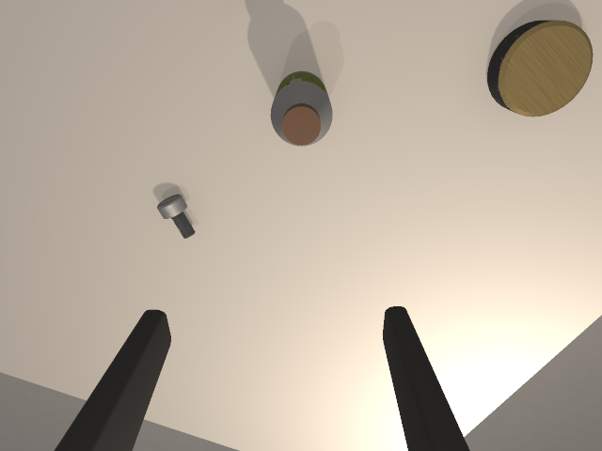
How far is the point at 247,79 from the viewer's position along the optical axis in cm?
41.0

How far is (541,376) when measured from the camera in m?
1.735

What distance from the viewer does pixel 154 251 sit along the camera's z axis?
19.88 inches

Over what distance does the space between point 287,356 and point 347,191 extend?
0.272m

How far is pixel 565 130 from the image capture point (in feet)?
1.419

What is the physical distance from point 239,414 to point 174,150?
0.440 meters

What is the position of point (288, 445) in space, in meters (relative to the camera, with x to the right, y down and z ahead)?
(-0.022, 0.375, 0.682)

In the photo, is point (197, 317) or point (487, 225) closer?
point (487, 225)

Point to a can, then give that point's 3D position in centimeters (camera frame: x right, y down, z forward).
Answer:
(540, 67), at (22.2, -14.7, 37.1)

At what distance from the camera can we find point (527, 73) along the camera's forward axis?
373mm

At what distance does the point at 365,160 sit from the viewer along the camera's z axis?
449 millimetres

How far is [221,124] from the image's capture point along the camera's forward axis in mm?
431

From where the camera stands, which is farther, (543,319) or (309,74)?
(543,319)

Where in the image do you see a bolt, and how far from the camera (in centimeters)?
(175, 211), 44.7 centimeters

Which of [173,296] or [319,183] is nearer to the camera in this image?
[319,183]

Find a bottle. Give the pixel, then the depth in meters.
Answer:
(301, 109), 0.303 meters

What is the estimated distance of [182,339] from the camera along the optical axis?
0.573m

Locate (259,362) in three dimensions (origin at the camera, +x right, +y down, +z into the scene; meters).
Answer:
(-0.062, 0.202, 0.592)

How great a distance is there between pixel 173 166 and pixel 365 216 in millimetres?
230

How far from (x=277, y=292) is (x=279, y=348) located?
99 mm
